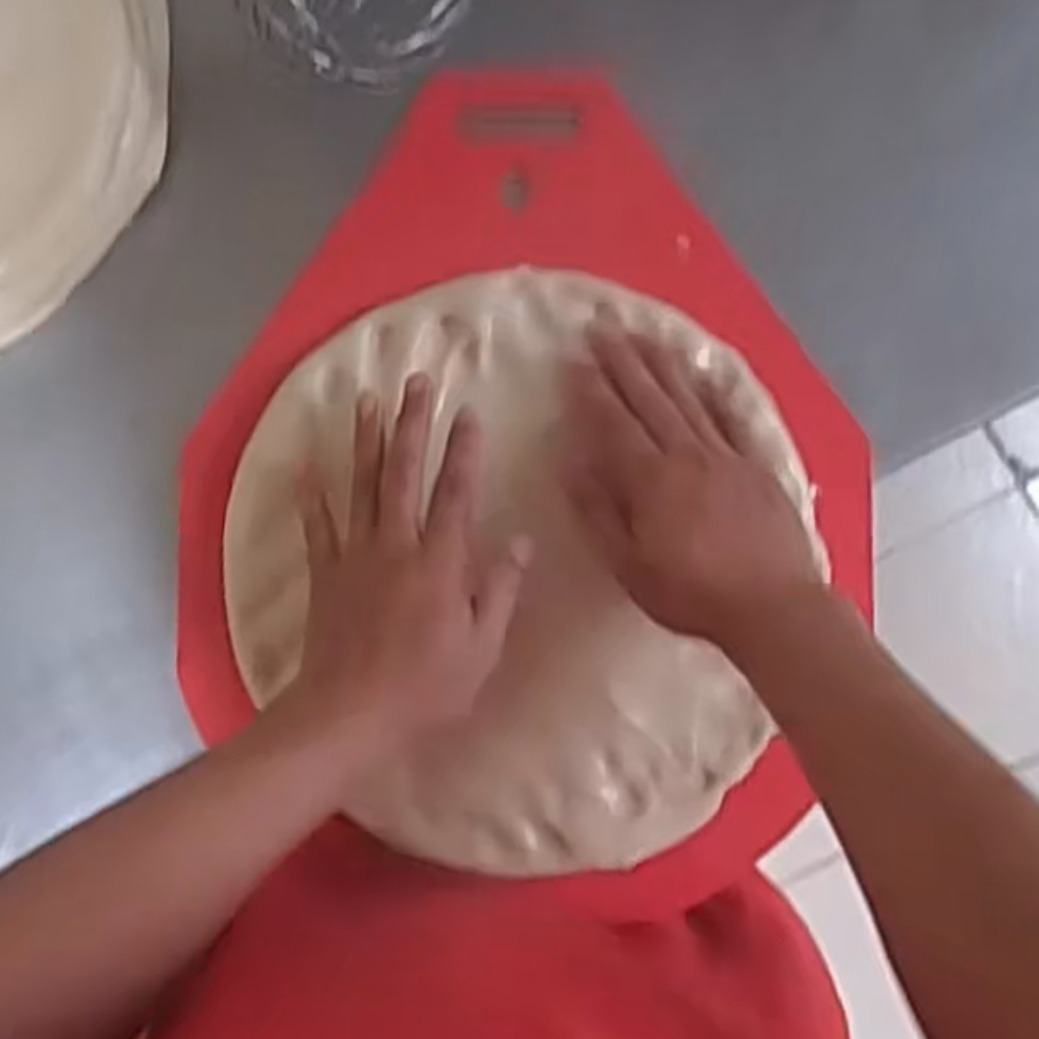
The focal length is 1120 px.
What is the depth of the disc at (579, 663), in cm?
62.8
